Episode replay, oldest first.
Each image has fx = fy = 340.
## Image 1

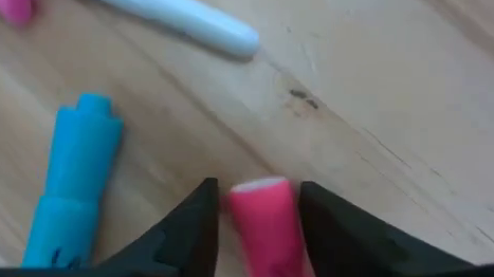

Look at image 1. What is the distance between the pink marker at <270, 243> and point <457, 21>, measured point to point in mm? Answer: ~93 mm
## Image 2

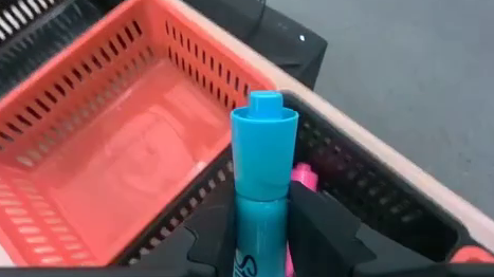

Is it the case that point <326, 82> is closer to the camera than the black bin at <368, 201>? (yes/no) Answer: No
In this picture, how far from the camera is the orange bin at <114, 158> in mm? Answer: ~228 mm
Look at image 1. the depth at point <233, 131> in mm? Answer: ~106 mm
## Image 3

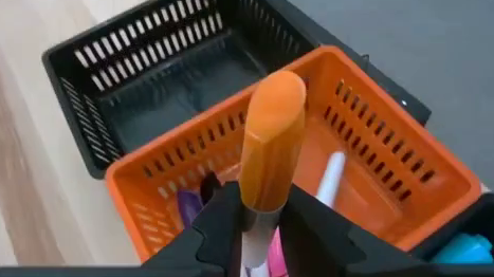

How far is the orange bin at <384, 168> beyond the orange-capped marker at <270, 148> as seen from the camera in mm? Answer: ~142 mm
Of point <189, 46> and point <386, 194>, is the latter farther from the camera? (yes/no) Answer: No
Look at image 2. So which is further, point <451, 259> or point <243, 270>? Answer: Point <451, 259>
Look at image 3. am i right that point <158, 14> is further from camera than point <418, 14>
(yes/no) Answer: No
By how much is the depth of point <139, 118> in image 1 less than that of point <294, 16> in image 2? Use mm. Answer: 1200 mm
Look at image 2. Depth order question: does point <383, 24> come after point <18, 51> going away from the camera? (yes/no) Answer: Yes
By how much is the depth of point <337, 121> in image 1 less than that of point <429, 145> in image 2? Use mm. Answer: 1009 mm
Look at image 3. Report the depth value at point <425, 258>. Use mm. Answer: ~161 mm
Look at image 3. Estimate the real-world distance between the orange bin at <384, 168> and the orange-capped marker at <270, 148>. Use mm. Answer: ~163 mm
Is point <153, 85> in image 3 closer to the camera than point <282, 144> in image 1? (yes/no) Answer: No
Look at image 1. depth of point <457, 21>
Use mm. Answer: ~114 mm
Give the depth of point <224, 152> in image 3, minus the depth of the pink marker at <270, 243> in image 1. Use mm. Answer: 127 mm
